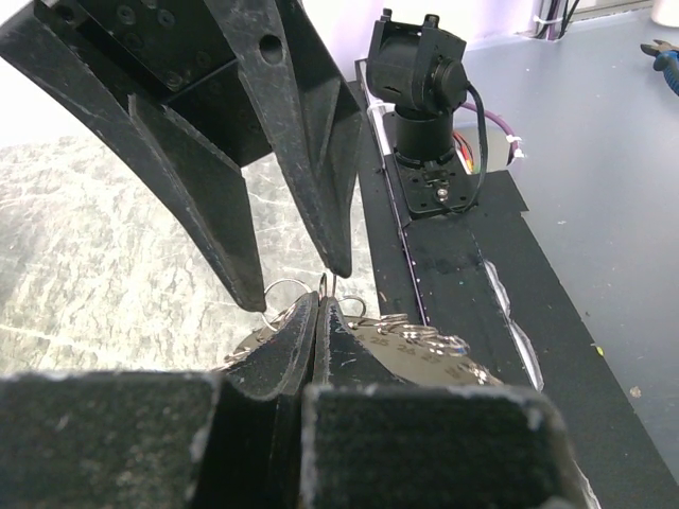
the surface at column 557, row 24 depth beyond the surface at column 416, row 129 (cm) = 19.5
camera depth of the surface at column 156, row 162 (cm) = 14.5
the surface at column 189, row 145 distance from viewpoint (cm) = 16.2
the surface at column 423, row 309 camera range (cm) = 35.1
